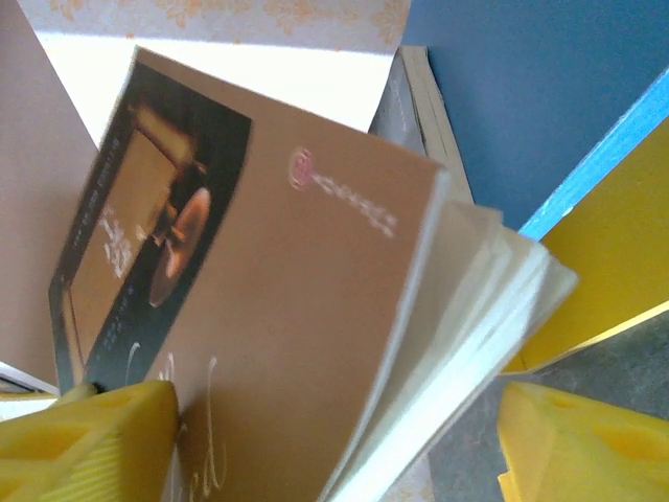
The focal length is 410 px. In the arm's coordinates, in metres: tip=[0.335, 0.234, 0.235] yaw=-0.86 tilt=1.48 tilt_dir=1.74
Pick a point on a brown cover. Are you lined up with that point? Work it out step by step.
Brown cover: pixel (282, 314)
Spot straight below the gripper: (340, 401)
Gap right in the image ≈ 0.014 m, after correcting for the viewing angle (in raw pixels, the point is left of the landing spot)
Gap up in the image ≈ 0.021 m
Image right, in the arm's axes = (cos(yaw), sin(yaw)) = (cos(-0.86), sin(-0.86)) = (0.652, -0.758)
Image up, in the arm's axes = (-sin(yaw), cos(yaw)) = (0.758, 0.652)
Move = gap right × image right + gap up × image up = 0.014 × (0.652, -0.758) + 0.021 × (0.758, 0.652) = (0.025, 0.003) m
Target = tip + move = (0.335, 0.234) + (0.025, 0.003) = (0.360, 0.237) m
Distance to move = √(0.025² + 0.003²) = 0.025 m
Lined up (within 0.02 m)? 0.025 ≥ 0.02, so no
